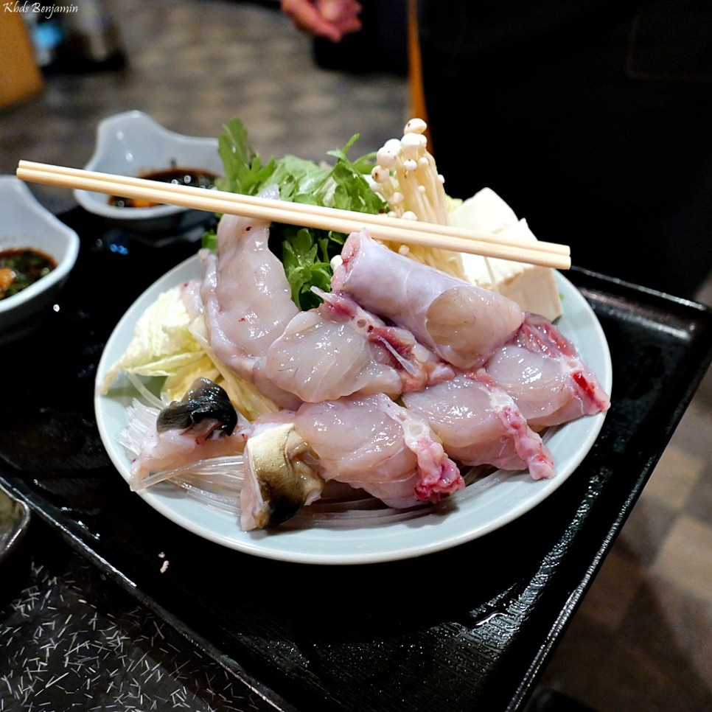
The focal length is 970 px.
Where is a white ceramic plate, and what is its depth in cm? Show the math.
Pixel: (390, 536)
Edges: (117, 466), (581, 459)
Size in pixels = sqrt((581 - 117)^2 + (466 - 459)^2) = 464 px
True size: about 17.2 cm
Distance from the camera = focal length * true size / size in pixels = 970 * 17.2 / 464 = 36.0 cm
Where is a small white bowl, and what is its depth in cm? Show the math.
Pixel: (143, 159)
Edges: (91, 158), (221, 175)
Size in pixels = sqrt((221 - 91)^2 + (175 - 158)^2) = 131 px
True size: about 7.9 cm
Distance from the camera = focal length * true size / size in pixels = 970 * 7.9 / 131 = 58.5 cm
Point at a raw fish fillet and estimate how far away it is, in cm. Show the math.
Pixel: (246, 301)
Edges: (234, 216), (265, 394)
Size in pixels = sqrt((265 - 234)^2 + (394 - 216)^2) = 181 px
True size: about 7.5 cm
Distance from the camera = focal length * true size / size in pixels = 970 * 7.5 / 181 = 40.2 cm
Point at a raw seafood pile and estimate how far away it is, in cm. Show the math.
Pixel: (358, 380)
Edges: (115, 369), (601, 388)
Size in pixels = sqrt((601 - 115)^2 + (388 - 369)^2) = 486 px
True size: about 18.9 cm
Distance from the camera = focal length * true size / size in pixels = 970 * 18.9 / 486 = 37.7 cm
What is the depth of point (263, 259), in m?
0.403
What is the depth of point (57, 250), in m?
0.510
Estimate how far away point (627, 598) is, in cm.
54.4
